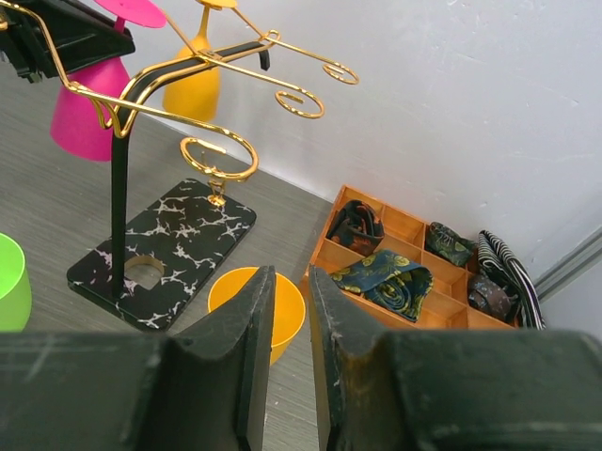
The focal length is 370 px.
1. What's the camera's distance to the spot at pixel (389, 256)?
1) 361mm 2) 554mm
2)
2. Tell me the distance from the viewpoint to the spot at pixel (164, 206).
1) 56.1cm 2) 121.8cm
1)
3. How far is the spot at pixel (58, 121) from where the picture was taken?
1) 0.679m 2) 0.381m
2)
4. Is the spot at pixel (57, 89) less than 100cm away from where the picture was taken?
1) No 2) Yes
2)
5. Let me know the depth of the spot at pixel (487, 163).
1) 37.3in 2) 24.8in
2)
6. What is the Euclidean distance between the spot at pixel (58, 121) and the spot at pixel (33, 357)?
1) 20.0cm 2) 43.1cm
2)
